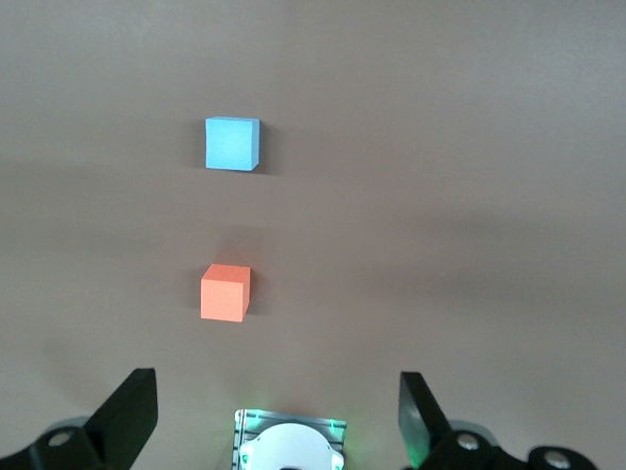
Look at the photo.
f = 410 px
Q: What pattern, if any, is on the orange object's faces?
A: None, they are plain
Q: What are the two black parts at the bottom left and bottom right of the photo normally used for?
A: They are gripper fingers, used for grasping and holding objects.
Q: camera to the point at (263, 25) distance pls
Use a full sentence.
A: From where the picture was taken, the point at (263, 25) is about 20.7 inches away.
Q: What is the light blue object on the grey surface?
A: It is a plain cube-shaped block.
Q: How far is the blue block at pixel (233, 144) to the orange block at pixel (223, 294)? Use a full sentence.
A: Measured point to point, the blue block at pixel (233, 144) and the orange block at pixel (223, 294) are 8.3 inches apart.
